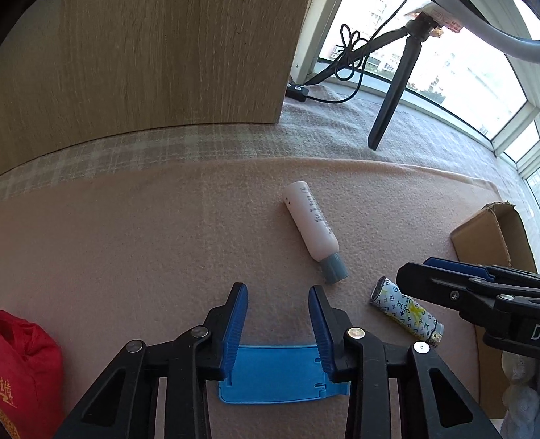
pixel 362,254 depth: 15.7 cm
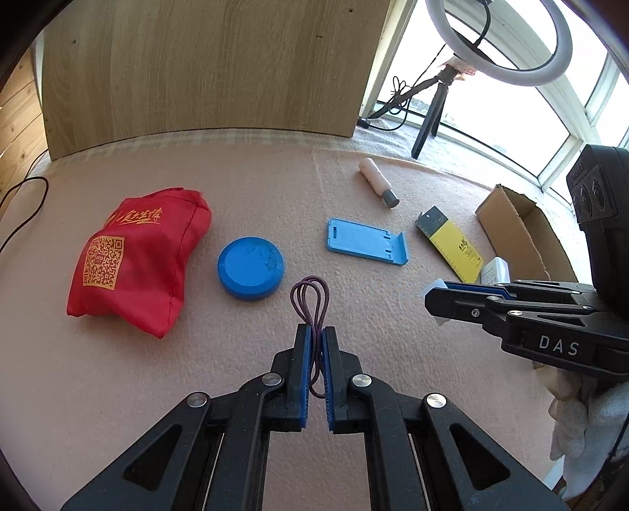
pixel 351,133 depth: 33.4 cm
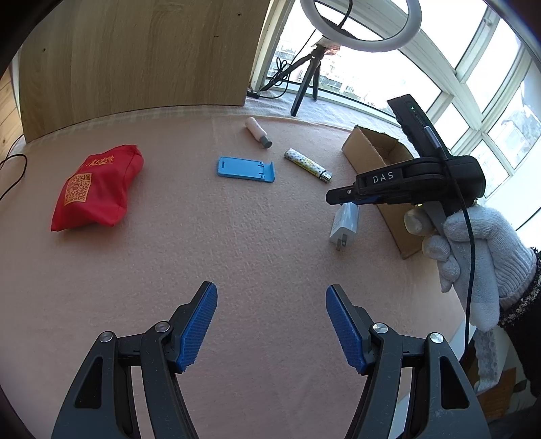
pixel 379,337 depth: 6.6 cm
